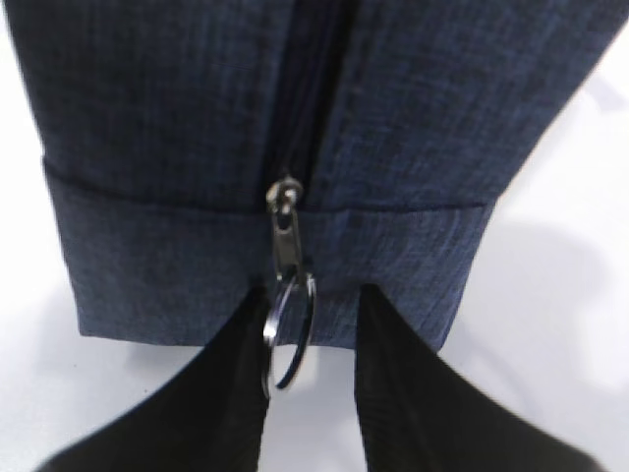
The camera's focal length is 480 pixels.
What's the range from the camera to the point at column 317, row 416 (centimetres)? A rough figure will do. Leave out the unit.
17
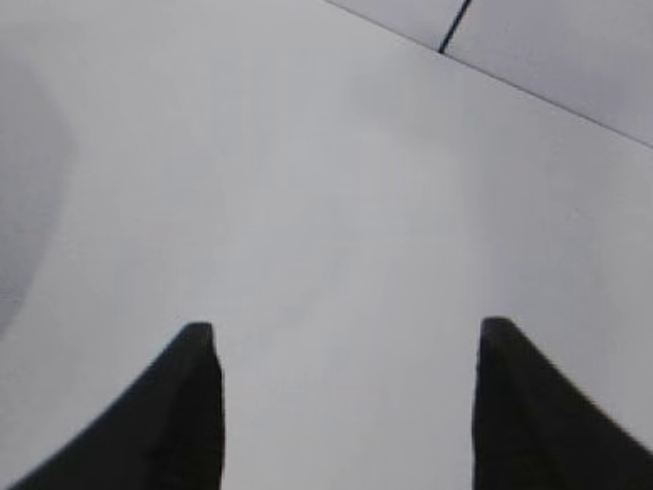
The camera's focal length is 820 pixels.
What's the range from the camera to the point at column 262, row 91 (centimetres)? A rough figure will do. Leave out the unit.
53
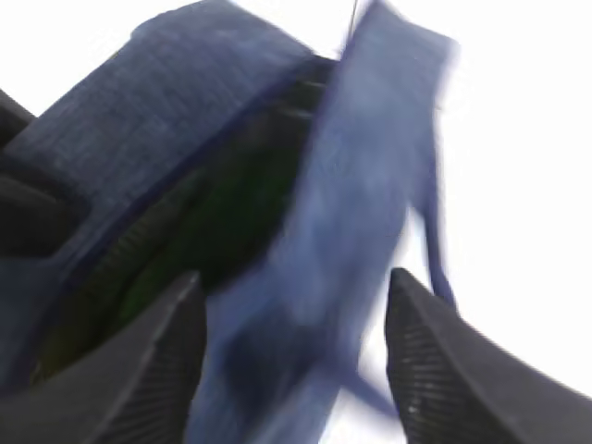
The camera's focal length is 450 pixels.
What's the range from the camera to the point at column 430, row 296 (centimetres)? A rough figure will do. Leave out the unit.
10
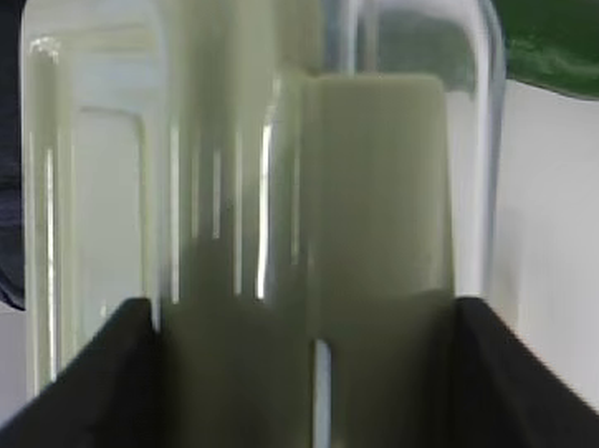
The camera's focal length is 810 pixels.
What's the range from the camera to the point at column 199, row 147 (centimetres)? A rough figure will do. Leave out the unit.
10
